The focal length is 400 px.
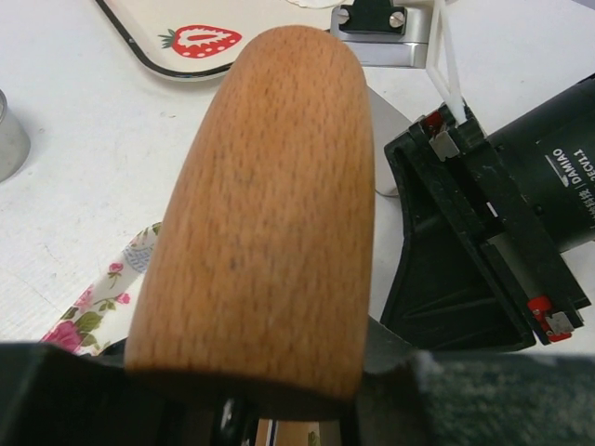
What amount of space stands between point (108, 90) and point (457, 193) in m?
0.280

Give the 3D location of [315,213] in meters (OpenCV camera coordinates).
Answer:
(0.003, -0.002, 0.064)

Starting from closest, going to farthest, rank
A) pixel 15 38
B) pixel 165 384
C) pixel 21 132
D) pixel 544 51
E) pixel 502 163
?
1. pixel 165 384
2. pixel 502 163
3. pixel 21 132
4. pixel 15 38
5. pixel 544 51

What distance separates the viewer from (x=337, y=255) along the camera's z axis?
0.064 m

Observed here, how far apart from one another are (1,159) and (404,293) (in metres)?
0.260

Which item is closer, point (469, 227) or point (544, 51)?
point (469, 227)

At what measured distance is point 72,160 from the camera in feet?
0.907

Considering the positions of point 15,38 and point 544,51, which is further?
point 544,51

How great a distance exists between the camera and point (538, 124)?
0.485 ft

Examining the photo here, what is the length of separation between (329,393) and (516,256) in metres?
0.120

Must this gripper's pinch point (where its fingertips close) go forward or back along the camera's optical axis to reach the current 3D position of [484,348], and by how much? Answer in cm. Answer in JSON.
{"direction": "forward", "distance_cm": 2.7}

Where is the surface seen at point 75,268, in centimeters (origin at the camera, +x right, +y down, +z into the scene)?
(-13.2, 2.7, 23.6)

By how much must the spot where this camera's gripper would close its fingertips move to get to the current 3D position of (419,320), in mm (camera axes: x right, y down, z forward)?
(63, 26, 38)

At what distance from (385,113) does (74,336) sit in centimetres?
26.8

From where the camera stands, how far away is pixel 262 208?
0.062 m

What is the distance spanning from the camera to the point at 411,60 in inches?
5.99

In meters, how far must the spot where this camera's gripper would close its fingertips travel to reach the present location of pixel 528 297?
0.095

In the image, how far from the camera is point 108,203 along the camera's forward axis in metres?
0.261

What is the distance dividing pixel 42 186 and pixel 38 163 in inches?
0.80

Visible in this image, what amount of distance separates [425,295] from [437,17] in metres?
0.113

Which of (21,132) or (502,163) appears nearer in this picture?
(502,163)

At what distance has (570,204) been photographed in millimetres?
141

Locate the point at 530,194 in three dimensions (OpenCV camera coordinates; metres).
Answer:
(0.084, -0.010, 0.144)

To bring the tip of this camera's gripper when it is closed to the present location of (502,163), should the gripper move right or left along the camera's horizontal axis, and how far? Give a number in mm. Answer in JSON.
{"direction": "right", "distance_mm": 76}

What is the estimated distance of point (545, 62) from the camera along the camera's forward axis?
0.383m

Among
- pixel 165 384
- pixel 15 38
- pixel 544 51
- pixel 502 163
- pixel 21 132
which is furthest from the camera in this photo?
pixel 544 51

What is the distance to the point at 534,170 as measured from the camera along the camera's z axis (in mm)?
144
